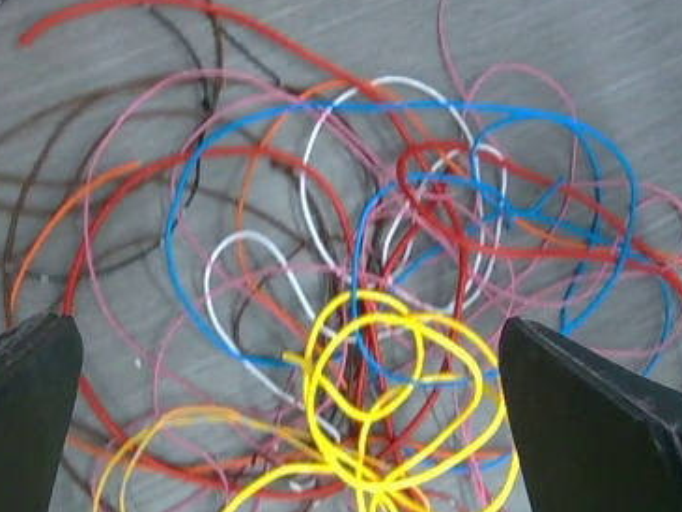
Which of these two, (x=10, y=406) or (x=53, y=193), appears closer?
(x=10, y=406)

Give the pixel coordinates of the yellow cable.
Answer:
[406,413]

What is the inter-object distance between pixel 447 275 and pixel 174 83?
5.53 inches

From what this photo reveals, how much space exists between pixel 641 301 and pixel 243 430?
19.9cm

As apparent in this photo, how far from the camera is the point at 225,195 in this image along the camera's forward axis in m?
0.29

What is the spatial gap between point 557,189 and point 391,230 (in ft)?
0.28

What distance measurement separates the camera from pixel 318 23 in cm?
30.6

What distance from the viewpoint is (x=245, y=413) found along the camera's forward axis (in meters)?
0.30

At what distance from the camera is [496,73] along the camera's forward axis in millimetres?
332

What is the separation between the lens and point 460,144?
0.32m

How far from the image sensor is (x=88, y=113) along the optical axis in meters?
0.28

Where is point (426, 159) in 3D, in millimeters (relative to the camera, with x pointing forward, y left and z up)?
(319, -37, 42)

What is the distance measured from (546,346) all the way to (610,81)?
0.26m

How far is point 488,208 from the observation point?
0.33 m

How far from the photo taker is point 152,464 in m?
0.28

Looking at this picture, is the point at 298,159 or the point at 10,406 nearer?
the point at 10,406

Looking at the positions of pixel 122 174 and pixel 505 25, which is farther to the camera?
pixel 505 25

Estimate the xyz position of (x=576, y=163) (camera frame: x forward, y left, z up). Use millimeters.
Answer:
(345, -109, 43)
